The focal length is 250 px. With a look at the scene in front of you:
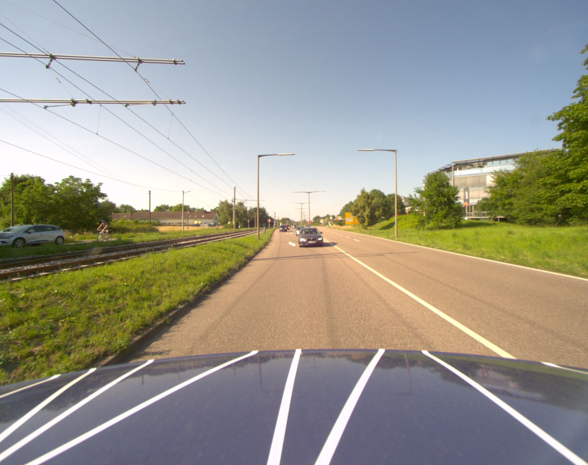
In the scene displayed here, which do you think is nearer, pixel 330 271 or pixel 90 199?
pixel 330 271

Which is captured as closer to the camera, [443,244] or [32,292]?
[32,292]

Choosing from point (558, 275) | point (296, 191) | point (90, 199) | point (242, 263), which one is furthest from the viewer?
point (296, 191)

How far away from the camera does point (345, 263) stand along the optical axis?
1047 centimetres

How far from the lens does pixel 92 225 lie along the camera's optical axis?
1466 inches

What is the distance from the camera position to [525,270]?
7802 mm

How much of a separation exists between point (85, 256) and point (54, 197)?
1243 inches

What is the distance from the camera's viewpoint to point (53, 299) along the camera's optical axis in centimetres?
393

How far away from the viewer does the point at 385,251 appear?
14.4 metres

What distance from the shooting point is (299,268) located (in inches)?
384

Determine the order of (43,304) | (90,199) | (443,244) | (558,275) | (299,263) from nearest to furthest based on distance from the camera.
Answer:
(43,304) → (558,275) → (299,263) → (443,244) → (90,199)

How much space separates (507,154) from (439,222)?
3188 centimetres

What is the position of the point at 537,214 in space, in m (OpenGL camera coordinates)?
(33.68, 2.44, -33.15)

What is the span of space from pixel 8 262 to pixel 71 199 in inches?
1187

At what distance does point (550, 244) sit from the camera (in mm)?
11914

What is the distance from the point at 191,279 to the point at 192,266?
3.87 ft

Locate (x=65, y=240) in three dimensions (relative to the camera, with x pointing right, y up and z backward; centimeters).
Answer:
(-1651, -54, -1825)

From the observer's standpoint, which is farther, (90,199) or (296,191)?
(296,191)

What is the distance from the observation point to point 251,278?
834cm

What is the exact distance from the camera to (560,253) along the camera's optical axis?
8.94 m

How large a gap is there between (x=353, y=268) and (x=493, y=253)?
275 inches

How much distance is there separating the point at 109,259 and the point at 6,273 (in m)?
3.12

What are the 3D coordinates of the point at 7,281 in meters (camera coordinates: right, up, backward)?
(-7.03, -1.19, -6.24)
